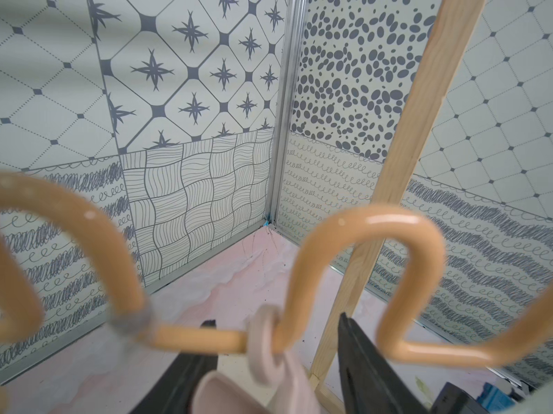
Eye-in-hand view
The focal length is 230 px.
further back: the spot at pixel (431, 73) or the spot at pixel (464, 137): the spot at pixel (464, 137)
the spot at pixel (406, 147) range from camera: 17.9 centimeters
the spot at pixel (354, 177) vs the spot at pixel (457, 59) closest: the spot at pixel (457, 59)
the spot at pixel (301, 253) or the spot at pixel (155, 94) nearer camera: the spot at pixel (301, 253)
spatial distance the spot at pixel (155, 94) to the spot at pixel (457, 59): 38.8 centimeters
